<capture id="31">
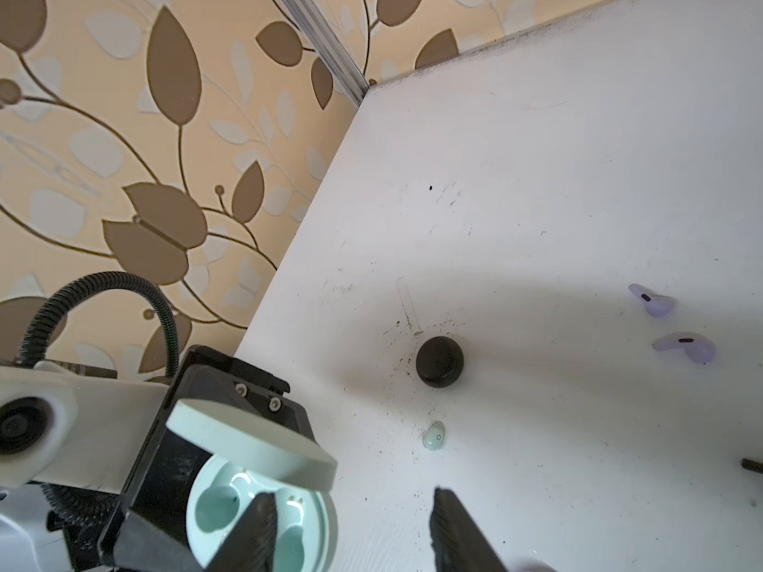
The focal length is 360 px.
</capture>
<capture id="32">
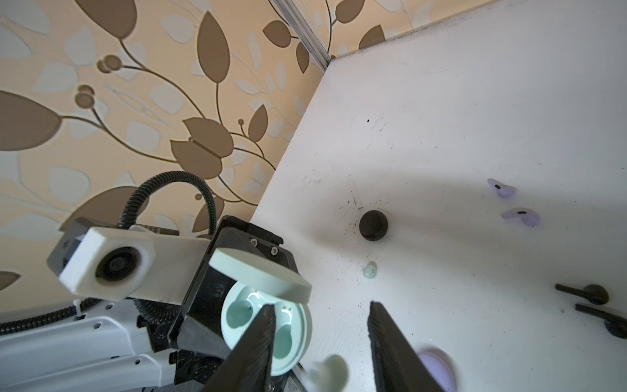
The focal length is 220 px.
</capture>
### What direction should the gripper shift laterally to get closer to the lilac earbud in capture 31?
right

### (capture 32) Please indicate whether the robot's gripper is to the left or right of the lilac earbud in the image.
left

